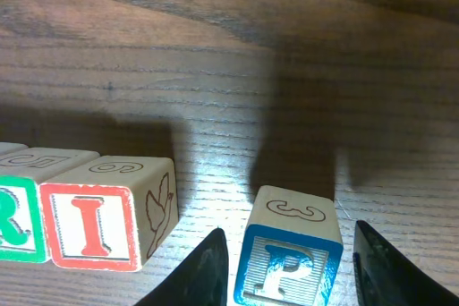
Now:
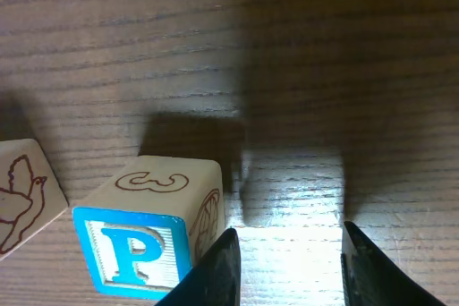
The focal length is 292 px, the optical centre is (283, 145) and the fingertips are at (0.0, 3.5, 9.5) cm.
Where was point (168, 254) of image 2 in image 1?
[314, 275]
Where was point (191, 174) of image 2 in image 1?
[321, 209]
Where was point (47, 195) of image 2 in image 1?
[172, 209]
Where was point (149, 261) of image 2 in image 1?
[294, 279]
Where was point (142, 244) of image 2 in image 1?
[295, 263]
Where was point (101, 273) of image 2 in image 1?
[244, 285]
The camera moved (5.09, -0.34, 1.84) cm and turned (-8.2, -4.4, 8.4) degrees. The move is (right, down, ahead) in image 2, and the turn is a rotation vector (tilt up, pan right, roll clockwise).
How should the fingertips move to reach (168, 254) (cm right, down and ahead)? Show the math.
In image 1: (314, 275)
Lens distortion: small
With the camera's turn undone = (314, 275) rotated by (8.2, 4.4, -8.4) degrees = (350, 222)
Disparity in x = 350 - 168 = 182 px
Pixels from centre = 350 - 283 = 67 px
Depth = (focal length · move right - pixels from centre · move ahead) / disparity = (292 · 5.09 - 67 · 1.84) / 182 = (1486.28 - 123.28) / 182 = 1363 / 182 = 7.5 cm
Right of the camera = (x - centre x) · depth / focal length = (168 - 283) · 7.5 / 292 = -3.0 cm
Down from the camera = (y - centre y) · depth / focal length = (254 - 145) · 7.5 / 292 = 2.8 cm
From the fingertips = (right, down, depth) - fingertips = (-3.0, 2.8, 7.5) - (0.0, 3.5, 9.5) = (-3.0, -0.7, -2.0) cm
Between the fingers? maybe
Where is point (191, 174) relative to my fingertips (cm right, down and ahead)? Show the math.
In image 1: (321, 209)
Lens distortion: small
With the camera's turn undone = (321, 209) rotated by (8.2, 4.4, -8.4) degrees = (349, 159)
Disparity in x = 349 - 191 = 158 px
Pixels from centre = 349 - 283 = 66 px
Depth = (focal length · move right - pixels from centre · move ahead) / disparity = (292 · 5.09 - 66 · 1.84) / 158 = (1486.28 - 121.44) / 158 = 1364.84 / 158 = 8.6 cm
Right of the camera = (x - centre x) · depth / focal length = (191 - 283) · 8.6 / 292 = -2.7 cm
Down from the camera = (y - centre y) · depth / focal length = (174 - 145) · 8.6 / 292 = 0.9 cm
From the fingertips = (right, down, depth) - fingertips = (-2.7, 0.9, 8.6) - (0.0, 3.5, 9.5) = (-2.7, -2.6, -0.9) cm
Between the fingers? no
